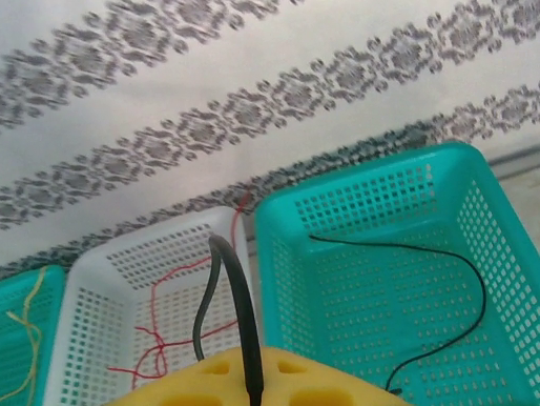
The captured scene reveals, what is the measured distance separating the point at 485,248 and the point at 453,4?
249mm

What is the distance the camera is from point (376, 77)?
0.461 m

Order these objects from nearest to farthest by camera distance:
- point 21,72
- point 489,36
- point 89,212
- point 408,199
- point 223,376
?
point 223,376 → point 21,72 → point 489,36 → point 408,199 → point 89,212

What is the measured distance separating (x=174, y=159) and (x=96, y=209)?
0.147 m

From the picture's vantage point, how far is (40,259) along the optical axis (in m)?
0.630

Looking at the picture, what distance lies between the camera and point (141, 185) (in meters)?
0.538

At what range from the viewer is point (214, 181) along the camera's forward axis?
55.1cm

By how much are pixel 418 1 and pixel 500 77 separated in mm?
152

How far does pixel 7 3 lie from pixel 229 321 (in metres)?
0.426

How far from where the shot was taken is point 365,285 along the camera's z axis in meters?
0.522

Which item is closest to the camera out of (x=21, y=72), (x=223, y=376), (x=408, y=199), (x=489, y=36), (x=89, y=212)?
(x=223, y=376)

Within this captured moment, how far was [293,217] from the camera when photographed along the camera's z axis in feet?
1.754

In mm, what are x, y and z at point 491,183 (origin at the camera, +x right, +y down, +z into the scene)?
(226, -20, 435)

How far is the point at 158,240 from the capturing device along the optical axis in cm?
56.2

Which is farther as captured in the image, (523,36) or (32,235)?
(32,235)

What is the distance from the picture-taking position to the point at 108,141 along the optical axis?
0.477 metres

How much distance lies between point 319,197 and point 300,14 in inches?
8.48

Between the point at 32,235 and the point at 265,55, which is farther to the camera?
the point at 32,235

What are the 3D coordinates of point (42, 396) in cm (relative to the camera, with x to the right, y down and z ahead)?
(-26.7, 22.6, 46.1)

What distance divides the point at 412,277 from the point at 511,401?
157 mm

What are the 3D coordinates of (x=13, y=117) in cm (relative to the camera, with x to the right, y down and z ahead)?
(-28.0, -9.3, 43.4)

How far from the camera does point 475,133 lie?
54.3 cm

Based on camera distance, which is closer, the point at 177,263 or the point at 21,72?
the point at 21,72
